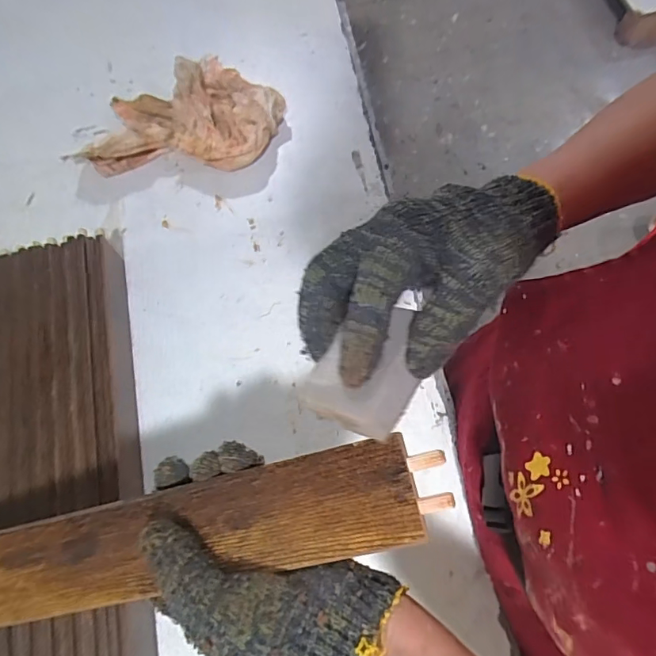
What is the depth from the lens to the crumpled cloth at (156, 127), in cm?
54.9
